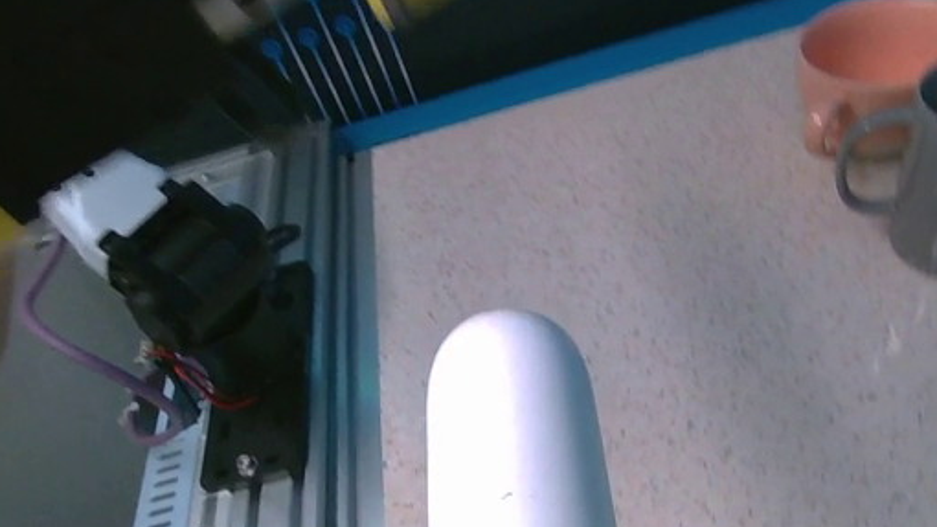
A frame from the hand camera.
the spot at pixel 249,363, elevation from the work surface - 4.3 cm
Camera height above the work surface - 37.7 cm
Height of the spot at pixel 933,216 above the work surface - 5.1 cm
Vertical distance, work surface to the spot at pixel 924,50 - 5.4 cm
